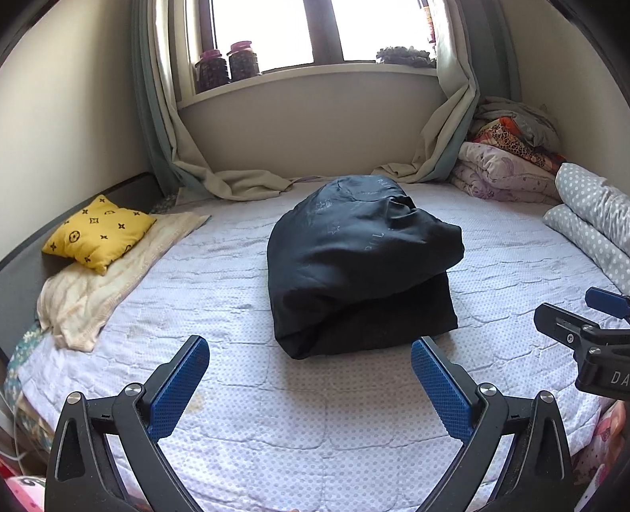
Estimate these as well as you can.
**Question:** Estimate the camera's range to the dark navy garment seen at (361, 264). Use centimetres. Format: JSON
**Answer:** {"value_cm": 24.9}

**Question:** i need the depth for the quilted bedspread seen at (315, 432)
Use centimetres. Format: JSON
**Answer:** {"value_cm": 20.3}

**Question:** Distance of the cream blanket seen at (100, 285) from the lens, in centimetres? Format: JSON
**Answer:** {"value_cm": 44.5}

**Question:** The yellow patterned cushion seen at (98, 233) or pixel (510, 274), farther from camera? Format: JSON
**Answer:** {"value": "yellow patterned cushion seen at (98, 233)"}

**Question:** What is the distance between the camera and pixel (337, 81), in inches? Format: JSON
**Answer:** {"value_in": 34.9}

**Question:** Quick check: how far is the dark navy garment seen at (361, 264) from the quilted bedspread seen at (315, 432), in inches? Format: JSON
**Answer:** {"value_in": 7.2}

